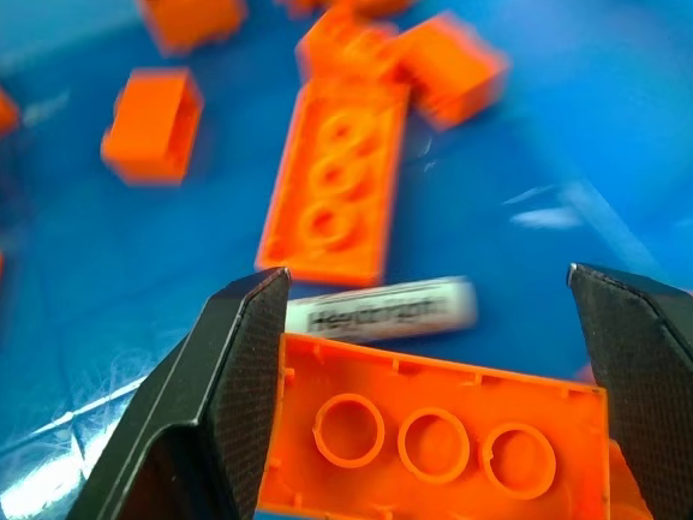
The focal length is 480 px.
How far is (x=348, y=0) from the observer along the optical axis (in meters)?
0.172

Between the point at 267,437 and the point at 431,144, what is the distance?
11.0cm

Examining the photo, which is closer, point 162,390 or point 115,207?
point 162,390

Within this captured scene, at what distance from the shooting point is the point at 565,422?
9.0 cm

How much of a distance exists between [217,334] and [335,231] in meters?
0.068

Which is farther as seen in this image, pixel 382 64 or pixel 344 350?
pixel 382 64

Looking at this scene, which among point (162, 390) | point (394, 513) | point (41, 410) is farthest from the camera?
point (41, 410)

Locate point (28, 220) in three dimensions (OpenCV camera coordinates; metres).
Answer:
(-0.102, -0.013, 0.152)

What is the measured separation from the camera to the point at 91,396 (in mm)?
130

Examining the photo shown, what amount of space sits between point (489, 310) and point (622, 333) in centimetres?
5.0

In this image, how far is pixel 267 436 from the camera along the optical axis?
0.078 meters

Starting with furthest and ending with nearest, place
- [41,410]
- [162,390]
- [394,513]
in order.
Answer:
[41,410]
[394,513]
[162,390]

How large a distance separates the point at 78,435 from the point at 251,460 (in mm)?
80

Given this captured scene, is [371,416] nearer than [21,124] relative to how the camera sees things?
Yes

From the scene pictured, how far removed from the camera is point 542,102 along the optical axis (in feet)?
0.521

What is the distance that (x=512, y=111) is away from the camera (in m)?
0.158

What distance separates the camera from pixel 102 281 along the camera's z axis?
5.59 inches

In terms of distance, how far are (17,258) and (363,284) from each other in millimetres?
108

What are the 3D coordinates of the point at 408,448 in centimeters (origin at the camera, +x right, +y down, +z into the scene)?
(1.2, 3.6, 9.1)

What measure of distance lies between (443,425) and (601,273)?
0.137 ft

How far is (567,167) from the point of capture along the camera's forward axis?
5.80 inches

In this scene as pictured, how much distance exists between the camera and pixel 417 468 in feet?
0.293

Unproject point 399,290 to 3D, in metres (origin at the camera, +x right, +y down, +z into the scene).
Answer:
(0.013, 0.008, 0.120)
